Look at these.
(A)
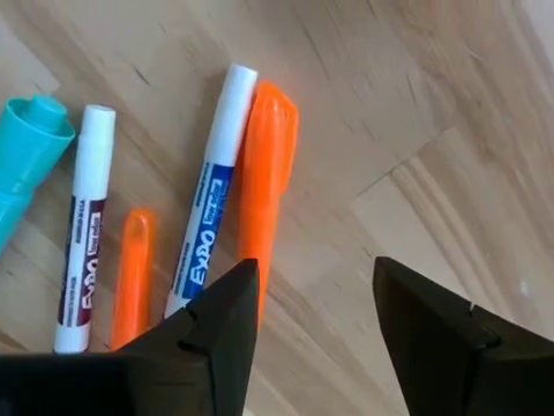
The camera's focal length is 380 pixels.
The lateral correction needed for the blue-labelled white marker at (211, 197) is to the left.
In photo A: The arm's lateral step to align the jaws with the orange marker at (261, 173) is 2 cm left.
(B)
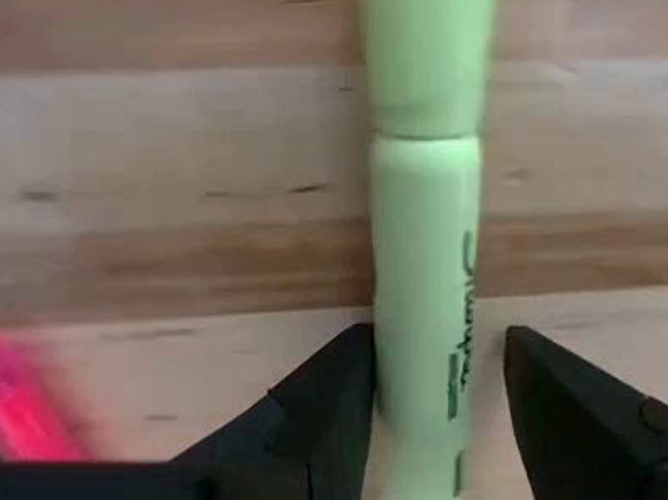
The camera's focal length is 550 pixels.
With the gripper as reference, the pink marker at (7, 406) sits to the left.
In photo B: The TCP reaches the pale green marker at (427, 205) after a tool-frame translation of 1 cm left, 4 cm up and 2 cm back.
